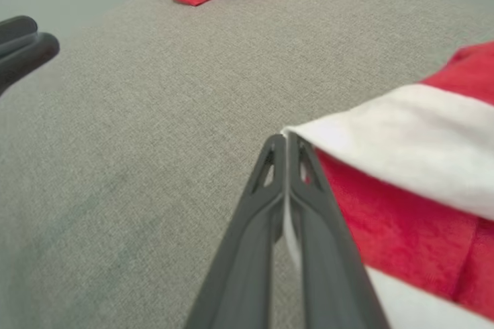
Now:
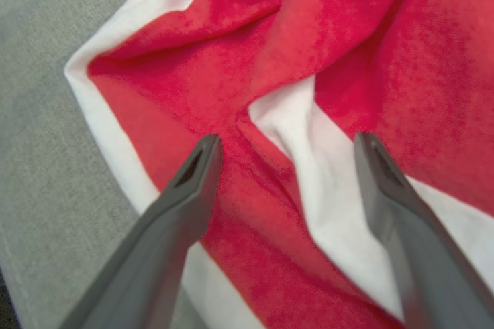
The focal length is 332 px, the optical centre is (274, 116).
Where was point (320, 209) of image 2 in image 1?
out of view
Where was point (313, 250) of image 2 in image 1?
out of view
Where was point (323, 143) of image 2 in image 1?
out of view
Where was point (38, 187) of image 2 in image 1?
out of view
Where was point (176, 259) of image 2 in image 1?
on the gripper
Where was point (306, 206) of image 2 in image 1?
out of view
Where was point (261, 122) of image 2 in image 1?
out of view
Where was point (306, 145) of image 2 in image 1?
out of view
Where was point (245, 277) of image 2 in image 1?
out of view
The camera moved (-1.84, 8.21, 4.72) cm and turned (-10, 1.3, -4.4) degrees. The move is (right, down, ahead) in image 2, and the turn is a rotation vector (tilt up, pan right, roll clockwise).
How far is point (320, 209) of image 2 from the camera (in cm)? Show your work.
In image 1: out of view, so can't triangulate
Depth by eye ≈ 9.2 cm
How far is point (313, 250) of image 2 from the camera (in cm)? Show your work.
In image 1: out of view, so can't triangulate
Depth by eye ≈ 9.3 cm
